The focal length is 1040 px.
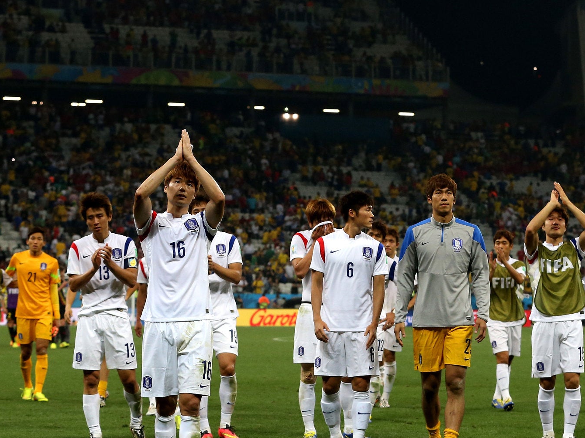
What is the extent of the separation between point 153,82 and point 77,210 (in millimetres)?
7879

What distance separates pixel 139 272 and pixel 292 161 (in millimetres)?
43153

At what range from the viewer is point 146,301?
847 centimetres

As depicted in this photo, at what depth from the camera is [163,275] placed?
8.12 metres

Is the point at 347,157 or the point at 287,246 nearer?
the point at 287,246

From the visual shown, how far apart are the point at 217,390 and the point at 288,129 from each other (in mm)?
40090

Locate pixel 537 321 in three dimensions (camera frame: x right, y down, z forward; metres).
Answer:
(2.64, 1.11, 11.06)

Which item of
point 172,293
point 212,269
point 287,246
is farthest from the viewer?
point 287,246

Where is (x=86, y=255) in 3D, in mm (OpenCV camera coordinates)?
(-2161, 382, 10981)

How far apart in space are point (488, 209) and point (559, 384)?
32744mm

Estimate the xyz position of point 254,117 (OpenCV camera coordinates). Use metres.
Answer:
(-2.04, -5.48, 56.10)

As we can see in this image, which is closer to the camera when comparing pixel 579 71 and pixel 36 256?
pixel 36 256

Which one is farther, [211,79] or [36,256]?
[211,79]

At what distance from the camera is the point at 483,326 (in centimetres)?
969

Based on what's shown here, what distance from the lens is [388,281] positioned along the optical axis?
1306 cm

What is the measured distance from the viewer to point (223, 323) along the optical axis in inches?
449

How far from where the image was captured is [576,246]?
10.8 metres

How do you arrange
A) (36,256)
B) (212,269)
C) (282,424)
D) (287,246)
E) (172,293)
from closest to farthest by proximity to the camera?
(172,293) → (212,269) → (282,424) → (36,256) → (287,246)

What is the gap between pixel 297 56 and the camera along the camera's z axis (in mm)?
52984

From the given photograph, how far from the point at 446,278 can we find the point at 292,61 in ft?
143

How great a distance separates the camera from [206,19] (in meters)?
54.9

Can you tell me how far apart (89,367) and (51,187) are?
121ft

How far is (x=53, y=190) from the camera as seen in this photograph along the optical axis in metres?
46.3
